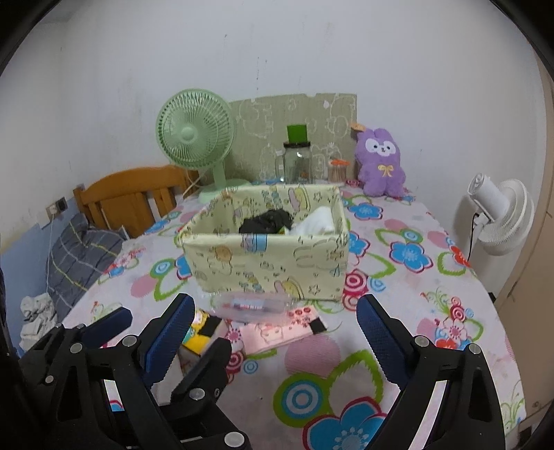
### In this picture, how far from the camera is the point at (195,247), in centimeters?
23.2 centimeters

### Distance of the point at (126,259) from the lens, in centimeters?
37.9 centimeters

### Depth of the point at (362,113) from the viewer, in centimeters?
53.1 centimeters

### What distance is there between the point at (195,247) and the point at (362,113), in centimeters?
60.3 centimeters

### Assess if the point at (164,398) is at a larger distance from the camera than the point at (441,295). (yes/no)
No

### If I'm looking through this camera, how far away is the point at (348,288), in centimeters?
26.9 centimeters

### What's the camera depth reading for the point at (427,321), in centimeters?
19.7 centimeters

